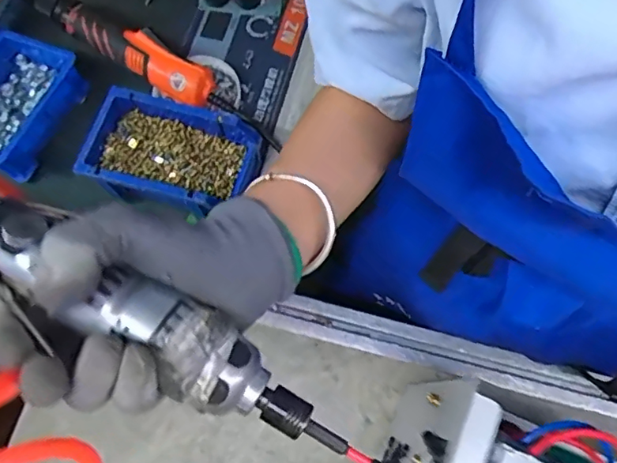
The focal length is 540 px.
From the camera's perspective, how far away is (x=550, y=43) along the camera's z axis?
210 mm

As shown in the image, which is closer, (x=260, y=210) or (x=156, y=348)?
(x=156, y=348)

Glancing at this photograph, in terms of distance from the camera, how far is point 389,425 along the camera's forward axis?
0.536 m

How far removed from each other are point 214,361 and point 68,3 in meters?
0.534

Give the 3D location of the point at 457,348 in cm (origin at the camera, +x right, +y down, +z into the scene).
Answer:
(15.9, 12.4, 56.7)

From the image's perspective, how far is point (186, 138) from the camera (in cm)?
57.3

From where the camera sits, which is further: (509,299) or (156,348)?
(509,299)

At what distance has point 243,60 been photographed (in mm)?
653

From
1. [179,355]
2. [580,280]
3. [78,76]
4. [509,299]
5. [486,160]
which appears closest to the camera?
[179,355]

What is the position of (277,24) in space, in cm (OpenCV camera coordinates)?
(-3.8, -26.1, 66.9)

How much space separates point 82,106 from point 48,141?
0.060 metres

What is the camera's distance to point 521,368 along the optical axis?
557 millimetres

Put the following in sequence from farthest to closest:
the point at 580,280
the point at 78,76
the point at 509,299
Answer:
the point at 78,76 > the point at 509,299 > the point at 580,280

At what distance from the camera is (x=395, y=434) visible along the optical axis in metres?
0.520

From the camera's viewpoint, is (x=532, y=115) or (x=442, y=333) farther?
(x=442, y=333)

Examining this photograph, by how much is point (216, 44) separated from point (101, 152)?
0.679 ft

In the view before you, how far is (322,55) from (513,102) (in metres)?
0.155

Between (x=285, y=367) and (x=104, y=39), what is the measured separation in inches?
16.14

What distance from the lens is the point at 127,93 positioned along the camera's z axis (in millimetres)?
552

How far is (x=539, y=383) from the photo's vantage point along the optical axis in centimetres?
55.3

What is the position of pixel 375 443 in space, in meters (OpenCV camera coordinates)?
(0.067, 0.209, 0.534)

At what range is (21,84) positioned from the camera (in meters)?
0.628

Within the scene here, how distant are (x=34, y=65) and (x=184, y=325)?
52.5 cm
